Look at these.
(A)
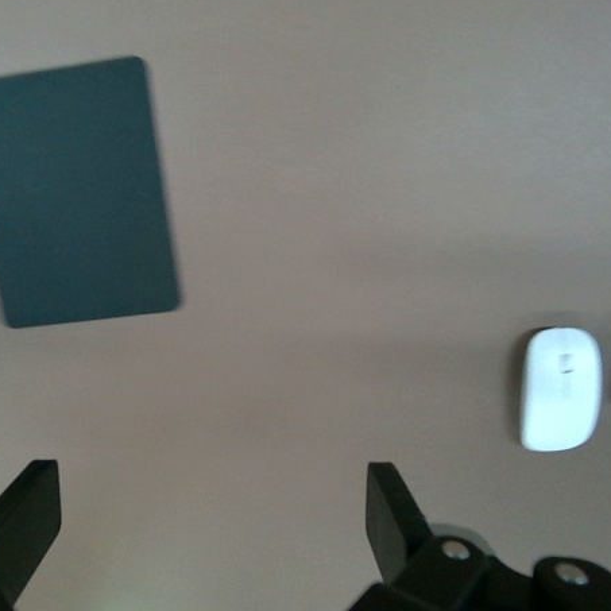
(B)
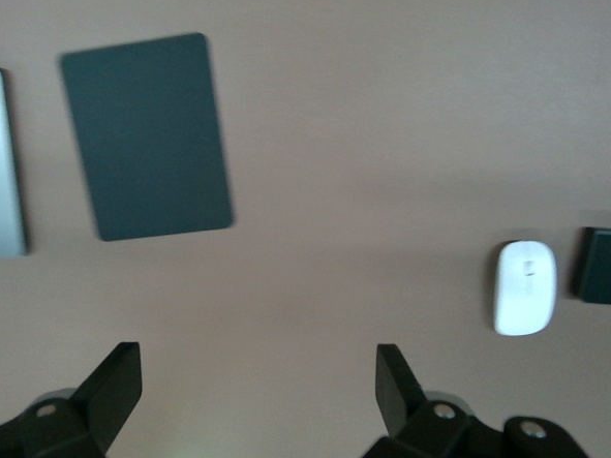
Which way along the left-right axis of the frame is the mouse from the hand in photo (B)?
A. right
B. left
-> A
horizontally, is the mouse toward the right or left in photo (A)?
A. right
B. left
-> A
